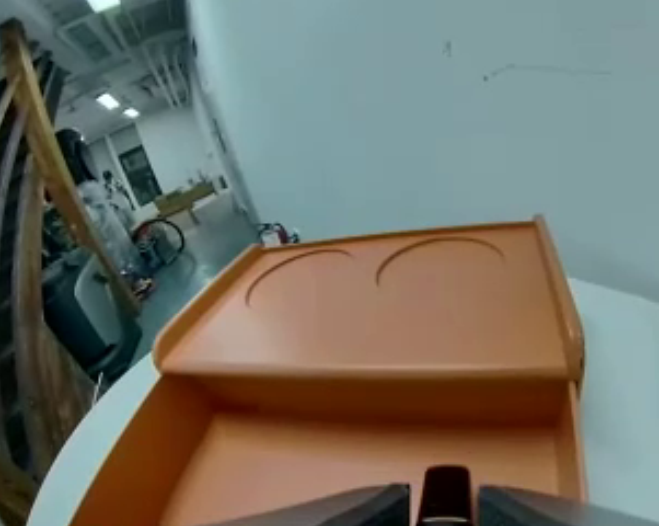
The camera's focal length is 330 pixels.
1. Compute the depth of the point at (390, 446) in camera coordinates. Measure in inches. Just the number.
6.6
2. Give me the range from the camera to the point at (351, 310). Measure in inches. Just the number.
7.7
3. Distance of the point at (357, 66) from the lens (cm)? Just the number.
52.7
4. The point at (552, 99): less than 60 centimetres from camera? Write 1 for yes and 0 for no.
1
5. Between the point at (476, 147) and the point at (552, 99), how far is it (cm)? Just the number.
11.7
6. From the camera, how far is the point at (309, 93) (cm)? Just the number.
76.5
